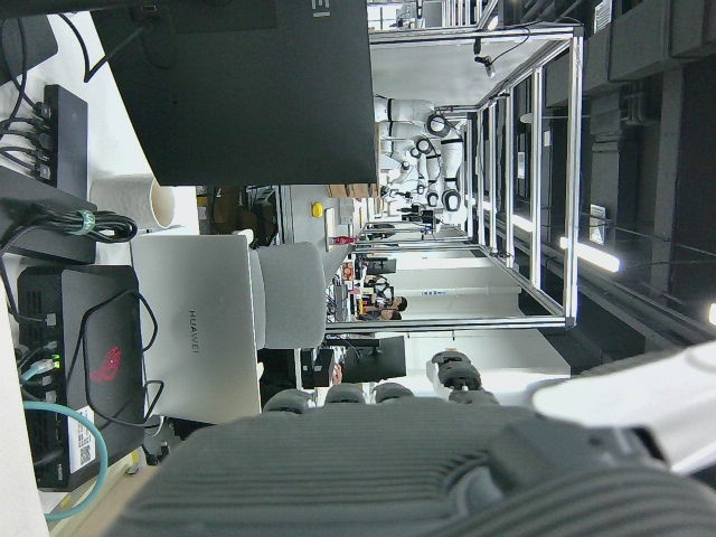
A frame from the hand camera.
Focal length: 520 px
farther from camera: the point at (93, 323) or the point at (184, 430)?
Looks like the point at (184, 430).

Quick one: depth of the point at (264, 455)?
Maybe 9.7 centimetres.

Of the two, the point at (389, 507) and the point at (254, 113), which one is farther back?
The more distant is the point at (254, 113).

